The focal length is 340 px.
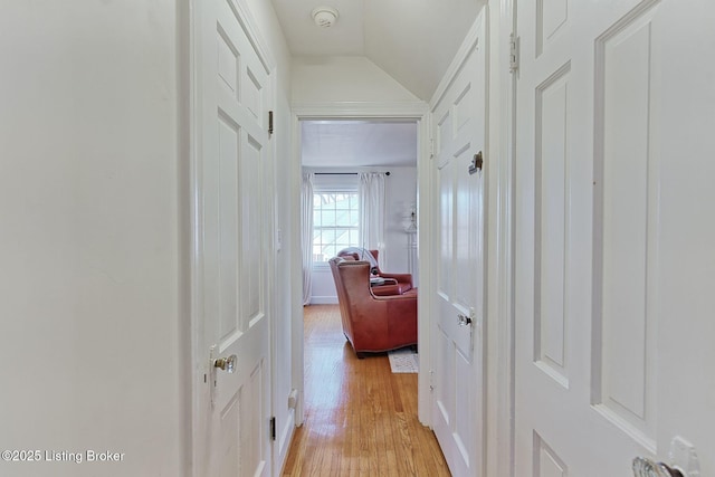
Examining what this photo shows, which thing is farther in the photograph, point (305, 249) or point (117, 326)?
point (305, 249)

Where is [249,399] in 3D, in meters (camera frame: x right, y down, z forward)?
(-0.40, 0.60, 1.26)

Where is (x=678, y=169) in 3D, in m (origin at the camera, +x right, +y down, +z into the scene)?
(0.48, -0.10, 0.50)

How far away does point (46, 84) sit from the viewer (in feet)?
1.42

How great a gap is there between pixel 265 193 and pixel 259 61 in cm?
55

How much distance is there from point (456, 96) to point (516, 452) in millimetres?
1464

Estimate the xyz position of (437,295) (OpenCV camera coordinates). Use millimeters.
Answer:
(482, 344, 2033)

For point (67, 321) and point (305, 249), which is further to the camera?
point (305, 249)

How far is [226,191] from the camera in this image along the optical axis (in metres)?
1.05

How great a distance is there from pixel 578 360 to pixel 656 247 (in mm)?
302

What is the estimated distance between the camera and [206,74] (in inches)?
34.5

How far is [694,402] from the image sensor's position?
1.57 feet

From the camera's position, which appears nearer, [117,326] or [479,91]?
[117,326]

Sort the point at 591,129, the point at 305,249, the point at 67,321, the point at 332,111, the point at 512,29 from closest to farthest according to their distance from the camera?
the point at 67,321
the point at 591,129
the point at 512,29
the point at 332,111
the point at 305,249

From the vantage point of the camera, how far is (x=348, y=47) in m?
2.05

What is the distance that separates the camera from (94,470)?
1.70 feet

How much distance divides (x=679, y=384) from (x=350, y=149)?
4440 mm

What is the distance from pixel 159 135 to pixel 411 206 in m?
5.46

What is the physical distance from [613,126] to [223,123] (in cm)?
99

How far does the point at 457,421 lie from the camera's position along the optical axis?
1650 millimetres

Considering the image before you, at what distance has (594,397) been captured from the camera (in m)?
0.68

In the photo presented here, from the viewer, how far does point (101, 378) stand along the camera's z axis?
0.53 m

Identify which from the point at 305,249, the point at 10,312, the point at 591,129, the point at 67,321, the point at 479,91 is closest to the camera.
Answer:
the point at 10,312
